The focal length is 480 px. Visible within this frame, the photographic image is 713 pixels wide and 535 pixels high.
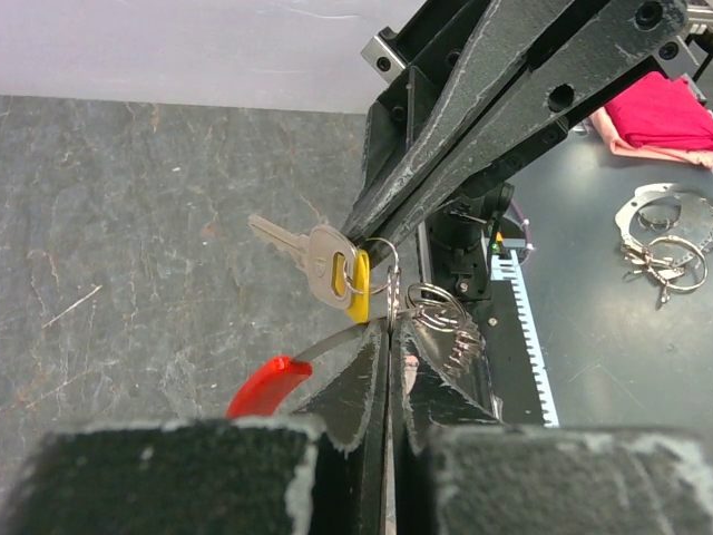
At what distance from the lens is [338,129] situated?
29.93 inches

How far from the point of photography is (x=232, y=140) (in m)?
0.730

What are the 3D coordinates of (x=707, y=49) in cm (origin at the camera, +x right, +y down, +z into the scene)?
(106.7, -66.3, 136.7)

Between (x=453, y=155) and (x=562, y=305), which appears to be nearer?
(x=453, y=155)

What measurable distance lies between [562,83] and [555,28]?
1.7 centimetres

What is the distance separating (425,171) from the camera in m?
0.142

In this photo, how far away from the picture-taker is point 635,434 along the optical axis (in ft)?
0.106

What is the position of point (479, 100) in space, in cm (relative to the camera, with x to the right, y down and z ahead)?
(3.7, -5.0, 14.1)

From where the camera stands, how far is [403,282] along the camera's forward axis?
0.592 meters

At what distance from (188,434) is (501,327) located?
553 mm

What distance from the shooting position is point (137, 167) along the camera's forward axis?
68.5cm

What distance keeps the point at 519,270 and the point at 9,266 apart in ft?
1.987

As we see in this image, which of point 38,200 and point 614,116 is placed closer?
point 38,200

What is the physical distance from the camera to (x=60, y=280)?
0.570 metres

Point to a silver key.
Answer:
[302,247]

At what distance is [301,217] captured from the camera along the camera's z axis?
0.644 metres

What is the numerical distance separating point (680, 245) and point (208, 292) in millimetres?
627

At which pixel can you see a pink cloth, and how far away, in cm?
(665, 117), 77.3 cm

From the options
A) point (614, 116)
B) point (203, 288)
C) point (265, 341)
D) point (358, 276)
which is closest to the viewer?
point (358, 276)
